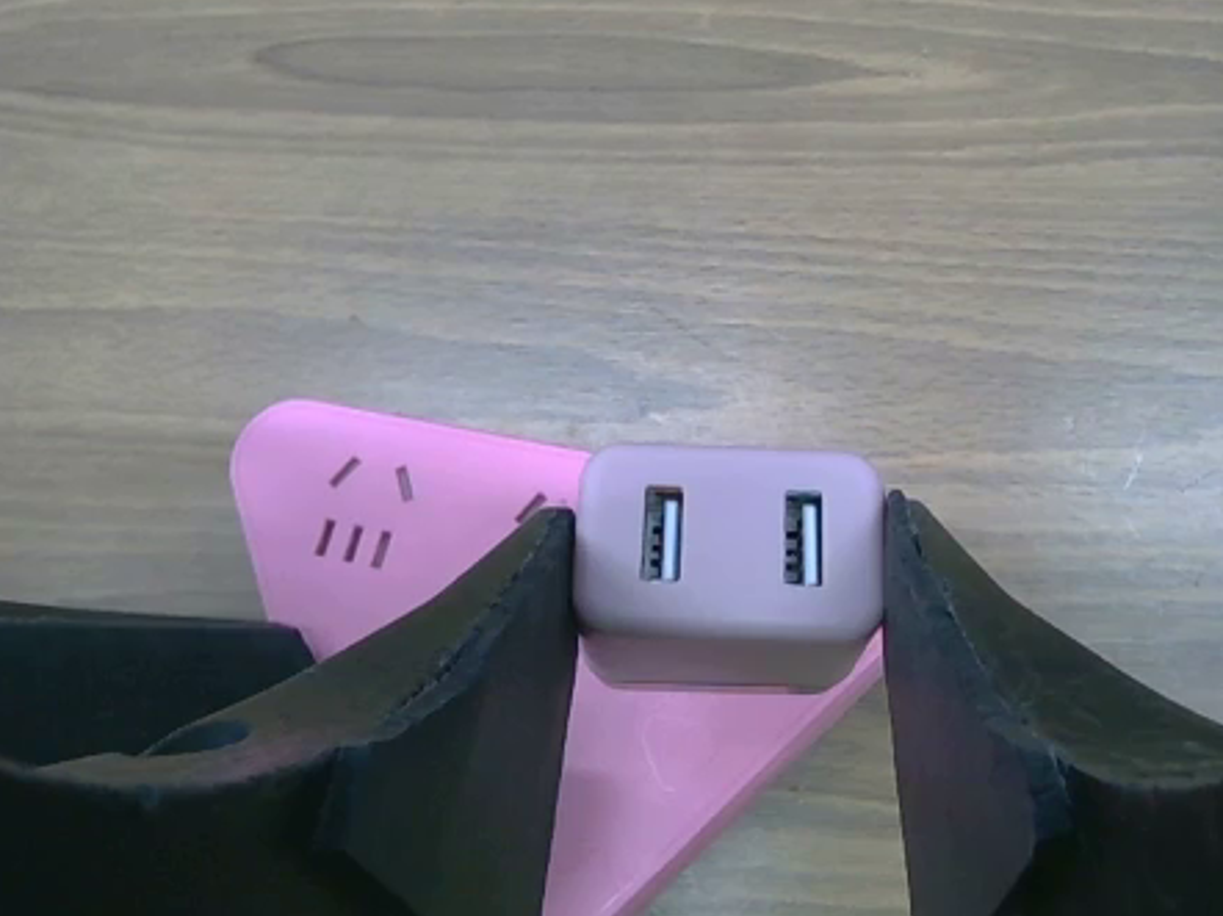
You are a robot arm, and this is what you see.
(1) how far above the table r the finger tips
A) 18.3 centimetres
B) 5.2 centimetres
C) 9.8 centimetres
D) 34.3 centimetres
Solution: C
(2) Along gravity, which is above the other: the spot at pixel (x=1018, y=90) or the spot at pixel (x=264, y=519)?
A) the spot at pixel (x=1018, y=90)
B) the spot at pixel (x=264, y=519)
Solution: B
